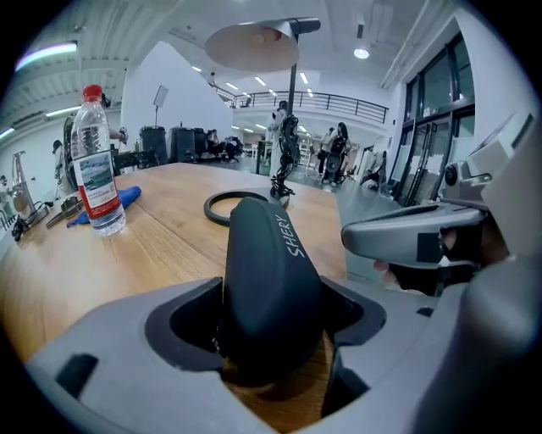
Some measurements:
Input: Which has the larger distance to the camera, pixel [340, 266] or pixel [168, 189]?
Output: pixel [168, 189]
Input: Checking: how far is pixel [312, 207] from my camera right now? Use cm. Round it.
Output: about 32 cm
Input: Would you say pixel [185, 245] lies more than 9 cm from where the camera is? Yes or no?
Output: yes
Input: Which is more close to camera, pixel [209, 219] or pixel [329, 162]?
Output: pixel [209, 219]
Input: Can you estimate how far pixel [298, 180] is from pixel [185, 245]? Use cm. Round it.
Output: about 306 cm
